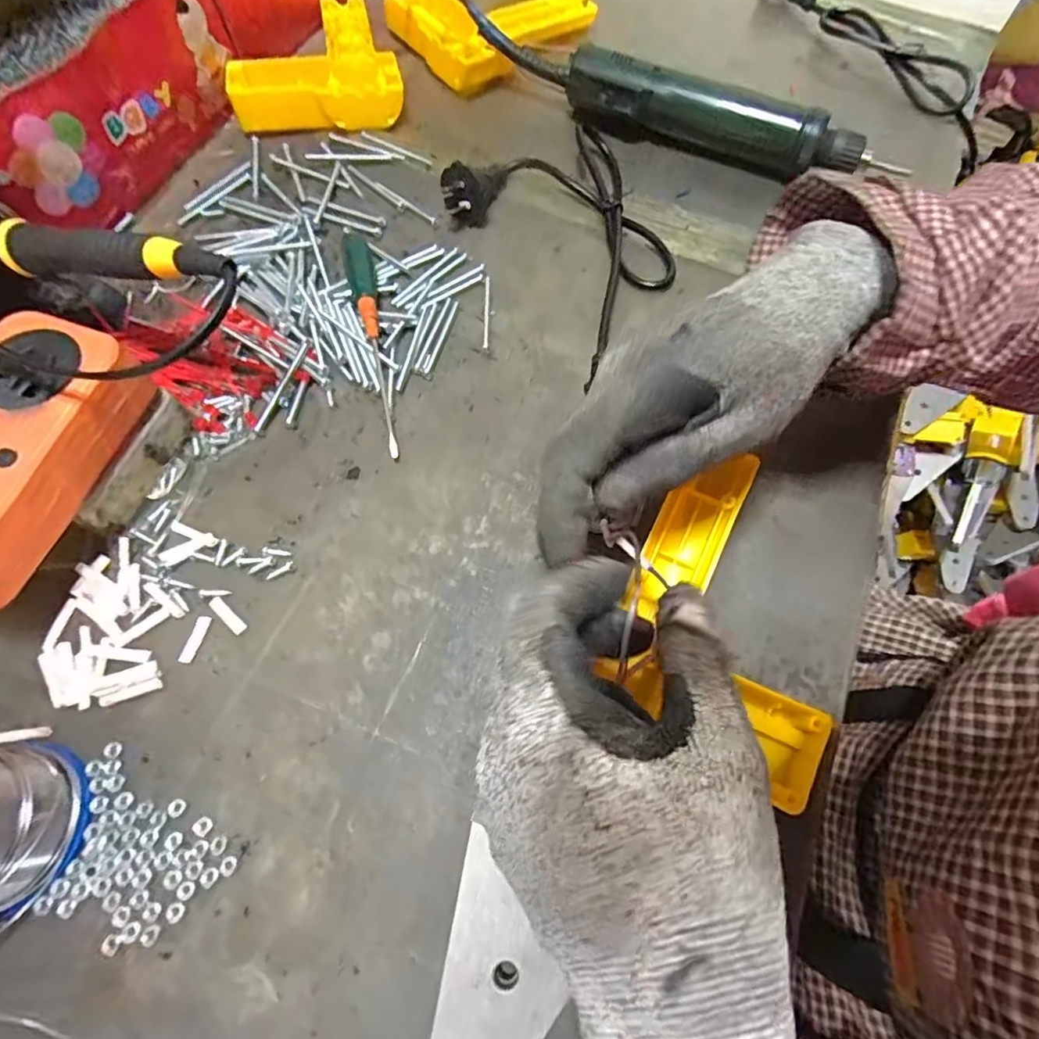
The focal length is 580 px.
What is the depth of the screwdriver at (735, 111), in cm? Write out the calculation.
Opposite edges: (565, 77), (901, 175)
Physical size across the line of sight ~ 25.1 cm
Size in pixels = sqrt((901 - 565)**2 + (175 - 77)**2) = 350 px
Depth = focal length * physical size / size in pixels = 580 * 25.1 / 350 = 41.6 cm
